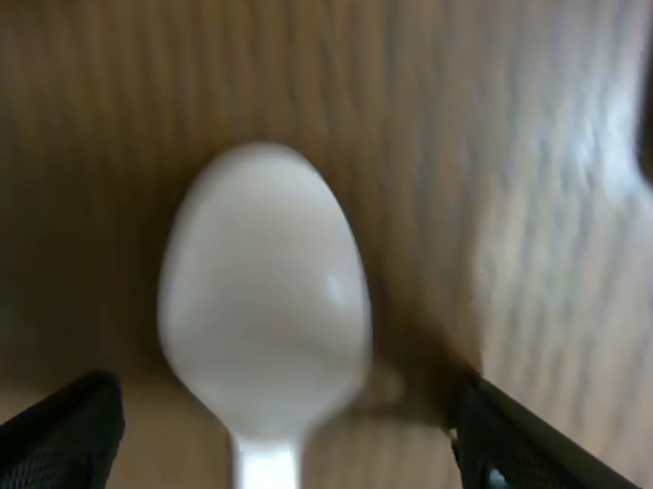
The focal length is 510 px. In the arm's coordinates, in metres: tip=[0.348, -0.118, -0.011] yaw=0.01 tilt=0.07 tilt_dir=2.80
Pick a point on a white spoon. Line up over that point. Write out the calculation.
White spoon: at (265, 295)
Where the gripper would land: (283, 416)
Gap right in the image ≈ -0.004 m
Gap up in the image ≈ 0.028 m
Image right, in the arm's axes = (cos(yaw), sin(yaw)) = (cos(0.01), sin(0.01)) = (1.000, 0.010)
Image up, in the arm's axes = (-sin(yaw), cos(yaw)) = (-0.010, 1.000)
Move = gap right × image right + gap up × image up = -0.004 × (1.000, 0.010) + 0.028 × (-0.010, 1.000) = (-0.004, 0.028) m
New position = tip + move = (0.348, -0.118) + (-0.004, 0.028) = (0.344, -0.090) m
Distance to move = √((-0.004)² + 0.028²) = 0.028 m
Already lined up (within 0.02 m)? 0.028 ≥ 0.02, so no
